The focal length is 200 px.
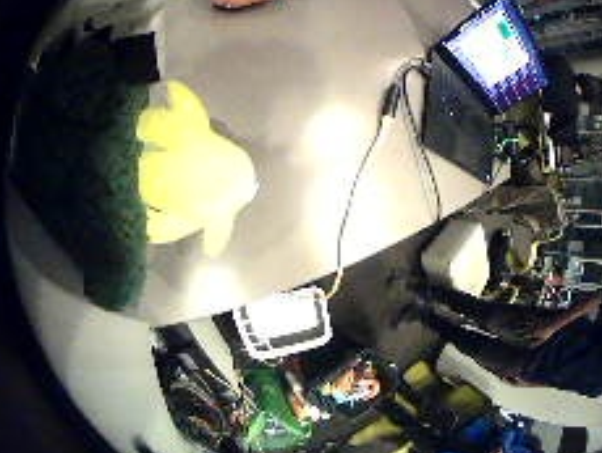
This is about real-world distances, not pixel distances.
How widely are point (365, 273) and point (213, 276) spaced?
1.03 meters

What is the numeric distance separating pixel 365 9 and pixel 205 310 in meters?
0.55

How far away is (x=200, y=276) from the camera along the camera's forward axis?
9.24 inches

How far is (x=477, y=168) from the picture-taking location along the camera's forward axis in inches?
13.76

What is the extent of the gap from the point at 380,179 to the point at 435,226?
131.0cm

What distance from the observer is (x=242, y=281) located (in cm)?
25.0

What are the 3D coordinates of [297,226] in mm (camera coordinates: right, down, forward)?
(-5, 0, 258)

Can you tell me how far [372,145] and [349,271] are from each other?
92.2 centimetres

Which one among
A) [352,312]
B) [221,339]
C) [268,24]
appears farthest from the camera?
[352,312]

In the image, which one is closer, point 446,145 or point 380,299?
point 446,145

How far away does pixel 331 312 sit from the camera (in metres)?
1.11

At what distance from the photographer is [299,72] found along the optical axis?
0.22m

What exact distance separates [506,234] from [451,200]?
2340mm

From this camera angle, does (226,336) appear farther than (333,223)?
Yes

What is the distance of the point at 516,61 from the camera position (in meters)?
0.16

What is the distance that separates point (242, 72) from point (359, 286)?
1.16 m

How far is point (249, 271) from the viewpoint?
0.25 meters

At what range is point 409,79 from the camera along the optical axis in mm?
263

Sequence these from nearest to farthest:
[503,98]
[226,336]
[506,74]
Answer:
[506,74] → [503,98] → [226,336]

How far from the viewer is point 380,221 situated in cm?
29.4

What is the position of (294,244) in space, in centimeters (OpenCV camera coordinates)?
(-0.9, 2.4, 26.1)

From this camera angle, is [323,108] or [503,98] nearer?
[323,108]

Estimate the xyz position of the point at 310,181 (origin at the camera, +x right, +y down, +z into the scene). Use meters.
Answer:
(0.011, -0.057, 0.251)
